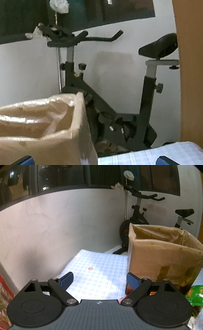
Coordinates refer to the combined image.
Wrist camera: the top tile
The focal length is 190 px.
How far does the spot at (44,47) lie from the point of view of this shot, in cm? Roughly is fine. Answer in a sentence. Along the camera's viewing axis, the spot at (44,47) is 165 cm out.
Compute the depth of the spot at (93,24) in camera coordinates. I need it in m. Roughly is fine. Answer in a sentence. Along the camera's viewing axis, the spot at (93,24) is 1.65 m out.
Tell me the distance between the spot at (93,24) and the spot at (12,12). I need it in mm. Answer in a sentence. The estimated distance from the spot at (12,12) to the spot at (93,24) is 753 mm.
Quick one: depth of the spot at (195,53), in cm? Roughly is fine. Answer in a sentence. Seen from the camera, the spot at (195,53) lies at a depth of 54 cm.
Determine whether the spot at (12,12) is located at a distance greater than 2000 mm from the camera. No.
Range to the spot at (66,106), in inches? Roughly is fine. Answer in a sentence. The distance between the lens and the spot at (66,106) is 17 in.
